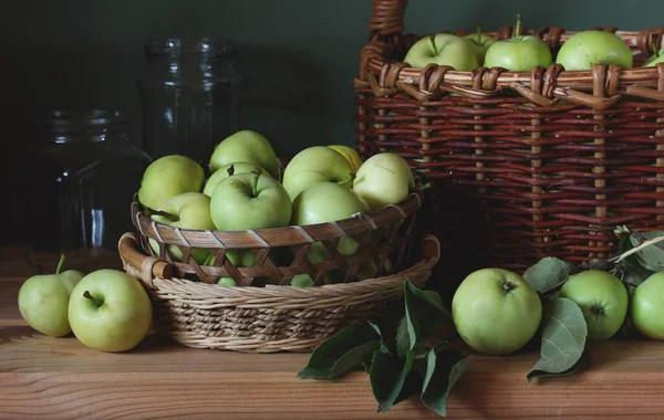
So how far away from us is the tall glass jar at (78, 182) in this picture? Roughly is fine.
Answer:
50 in
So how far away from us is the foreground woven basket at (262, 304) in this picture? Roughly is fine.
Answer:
40 in
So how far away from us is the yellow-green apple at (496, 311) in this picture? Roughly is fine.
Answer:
40 in
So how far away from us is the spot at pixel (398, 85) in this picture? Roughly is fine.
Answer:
46 in
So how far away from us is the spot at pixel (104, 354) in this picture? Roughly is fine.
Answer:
41 in
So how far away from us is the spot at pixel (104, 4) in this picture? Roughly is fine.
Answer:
57 in
